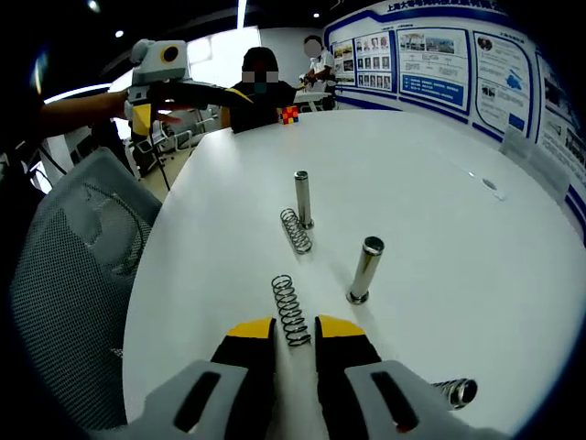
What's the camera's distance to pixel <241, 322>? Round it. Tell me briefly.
12cm or so.
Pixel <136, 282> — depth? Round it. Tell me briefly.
Roughly 15cm from the viewpoint.
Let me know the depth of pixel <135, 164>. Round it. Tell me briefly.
Roughly 260cm.
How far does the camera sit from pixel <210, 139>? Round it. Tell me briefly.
It's about 56cm away.
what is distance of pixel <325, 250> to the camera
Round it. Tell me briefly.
Estimated at 17cm.
